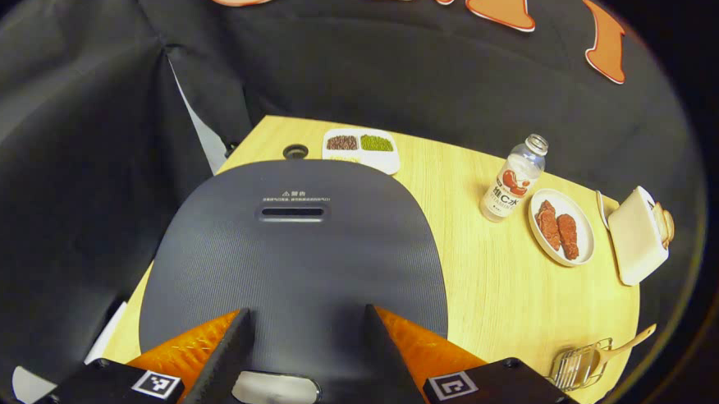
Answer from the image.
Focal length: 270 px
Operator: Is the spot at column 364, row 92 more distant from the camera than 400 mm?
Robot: Yes
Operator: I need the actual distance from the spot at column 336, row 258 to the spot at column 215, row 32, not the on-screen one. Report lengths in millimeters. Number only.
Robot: 808
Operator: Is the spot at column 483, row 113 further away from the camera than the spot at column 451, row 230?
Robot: Yes
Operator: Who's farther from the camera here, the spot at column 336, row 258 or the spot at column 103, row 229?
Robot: spot at column 103, row 229
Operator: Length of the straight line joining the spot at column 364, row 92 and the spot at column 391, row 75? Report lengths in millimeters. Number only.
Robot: 96
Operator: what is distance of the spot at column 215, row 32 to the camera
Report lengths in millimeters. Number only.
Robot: 534
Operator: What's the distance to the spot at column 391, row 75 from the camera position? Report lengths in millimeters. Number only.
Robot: 552
